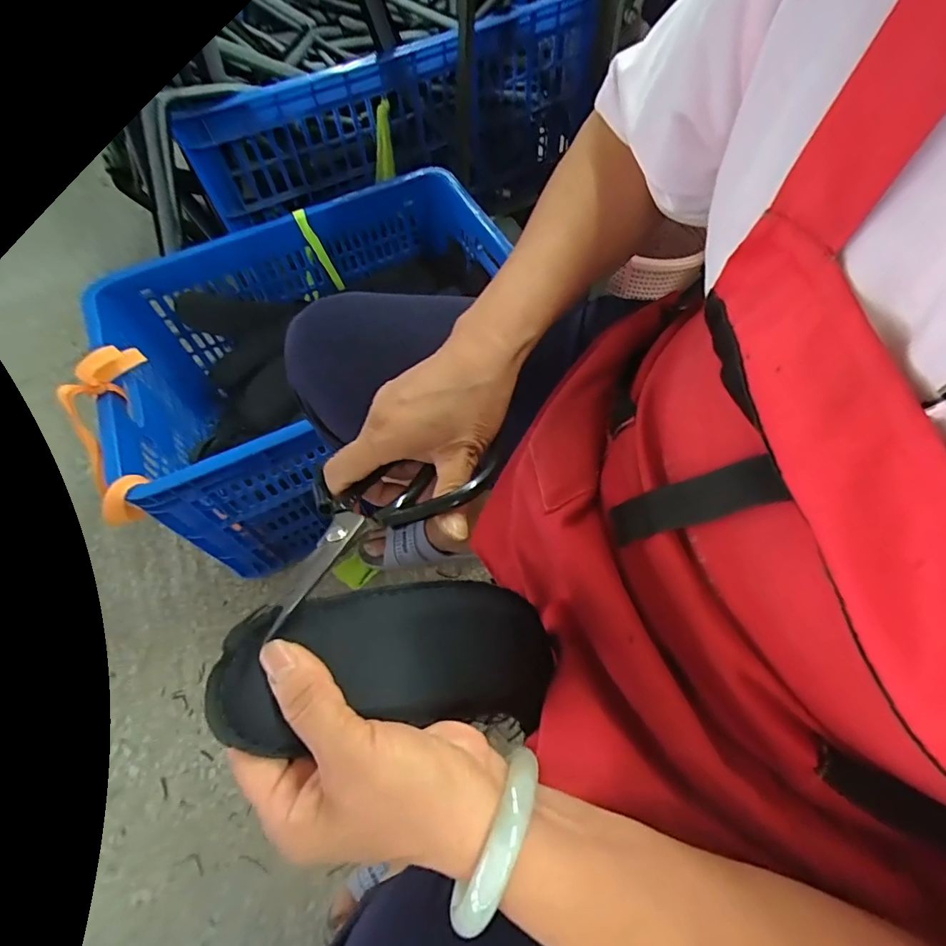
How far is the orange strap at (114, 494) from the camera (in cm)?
60.9
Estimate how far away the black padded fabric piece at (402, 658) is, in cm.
26.5
